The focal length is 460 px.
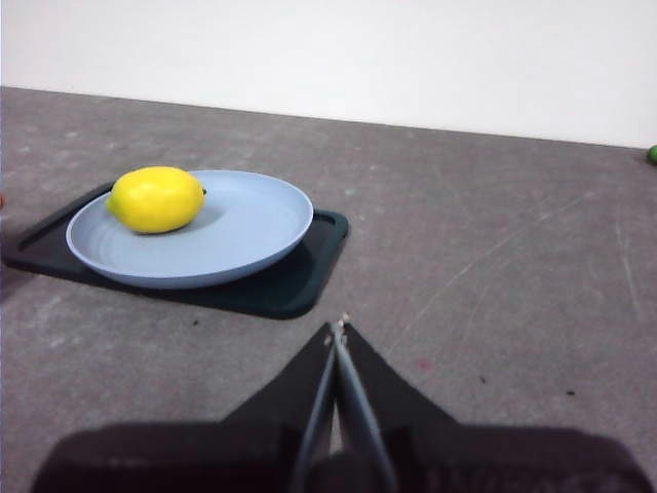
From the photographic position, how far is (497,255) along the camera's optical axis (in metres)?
0.422

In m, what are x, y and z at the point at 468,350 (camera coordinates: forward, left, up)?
(0.315, -0.090, -0.072)

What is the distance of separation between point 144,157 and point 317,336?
1.784 feet

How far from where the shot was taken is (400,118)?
2.471 ft

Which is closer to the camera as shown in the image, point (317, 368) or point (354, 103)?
point (317, 368)

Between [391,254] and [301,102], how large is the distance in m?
0.445

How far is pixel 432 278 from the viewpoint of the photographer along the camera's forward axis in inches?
15.21

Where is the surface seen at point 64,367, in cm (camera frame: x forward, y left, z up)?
(28.9, 17.0, -7.6)

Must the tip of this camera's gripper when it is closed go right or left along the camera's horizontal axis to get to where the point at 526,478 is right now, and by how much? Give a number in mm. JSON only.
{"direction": "right", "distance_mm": 21}

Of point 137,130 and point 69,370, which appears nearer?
point 69,370

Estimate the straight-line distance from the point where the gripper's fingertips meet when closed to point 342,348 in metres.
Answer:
0.013

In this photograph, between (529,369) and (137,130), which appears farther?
(137,130)

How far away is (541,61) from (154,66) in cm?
61.9

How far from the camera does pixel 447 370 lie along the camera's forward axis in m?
0.299

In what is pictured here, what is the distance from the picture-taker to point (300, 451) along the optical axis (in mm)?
75

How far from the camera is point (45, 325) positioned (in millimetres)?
321

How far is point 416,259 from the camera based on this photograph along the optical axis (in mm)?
412

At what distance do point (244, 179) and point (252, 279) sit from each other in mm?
151

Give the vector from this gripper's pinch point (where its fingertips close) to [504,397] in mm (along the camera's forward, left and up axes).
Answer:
(159, -101, -63)

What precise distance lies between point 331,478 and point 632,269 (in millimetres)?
418

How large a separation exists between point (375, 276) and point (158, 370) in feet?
0.592

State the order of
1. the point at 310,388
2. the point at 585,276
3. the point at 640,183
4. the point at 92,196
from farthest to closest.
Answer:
the point at 640,183 → the point at 92,196 → the point at 585,276 → the point at 310,388

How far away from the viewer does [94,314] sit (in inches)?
13.10

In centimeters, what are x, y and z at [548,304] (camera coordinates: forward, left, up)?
(36.2, -16.5, -4.6)

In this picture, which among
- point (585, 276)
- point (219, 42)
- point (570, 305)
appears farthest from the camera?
point (219, 42)

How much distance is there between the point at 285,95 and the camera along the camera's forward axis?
0.771 m

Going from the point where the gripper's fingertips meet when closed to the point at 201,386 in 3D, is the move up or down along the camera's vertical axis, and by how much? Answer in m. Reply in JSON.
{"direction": "down", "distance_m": 0.056}
